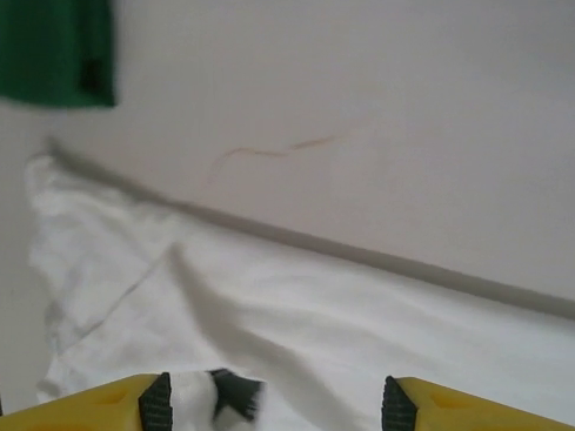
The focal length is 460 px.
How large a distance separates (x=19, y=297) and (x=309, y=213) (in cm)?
38.7

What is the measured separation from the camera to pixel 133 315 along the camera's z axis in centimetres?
32.9

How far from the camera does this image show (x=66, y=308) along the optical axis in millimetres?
397

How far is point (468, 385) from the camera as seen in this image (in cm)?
18.4

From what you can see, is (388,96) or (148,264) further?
(148,264)

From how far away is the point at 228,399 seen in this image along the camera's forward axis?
27.6cm

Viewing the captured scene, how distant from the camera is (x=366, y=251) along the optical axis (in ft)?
0.67

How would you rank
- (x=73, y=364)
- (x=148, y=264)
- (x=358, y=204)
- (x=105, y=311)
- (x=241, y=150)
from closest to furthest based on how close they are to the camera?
(x=358, y=204) → (x=241, y=150) → (x=148, y=264) → (x=105, y=311) → (x=73, y=364)

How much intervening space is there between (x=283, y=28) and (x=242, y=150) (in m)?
0.06

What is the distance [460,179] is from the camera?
0.17m

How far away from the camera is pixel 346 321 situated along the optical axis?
0.707 feet

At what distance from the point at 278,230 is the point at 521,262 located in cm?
11.1

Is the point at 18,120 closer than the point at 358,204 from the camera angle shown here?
No

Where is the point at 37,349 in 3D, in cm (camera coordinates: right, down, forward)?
(-25.7, 13.8, 45.8)

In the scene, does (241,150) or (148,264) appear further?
(148,264)

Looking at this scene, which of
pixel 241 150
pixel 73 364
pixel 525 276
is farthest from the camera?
pixel 73 364

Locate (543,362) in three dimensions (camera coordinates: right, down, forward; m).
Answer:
(0.092, 0.053, 0.166)

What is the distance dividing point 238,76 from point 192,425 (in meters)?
0.23

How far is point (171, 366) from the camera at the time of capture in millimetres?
310

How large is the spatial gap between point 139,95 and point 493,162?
20.9cm

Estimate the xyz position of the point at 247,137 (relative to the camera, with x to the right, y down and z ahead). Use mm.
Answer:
(-20, -39, 235)

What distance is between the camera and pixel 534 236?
16.2cm

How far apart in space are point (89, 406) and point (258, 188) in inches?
6.71
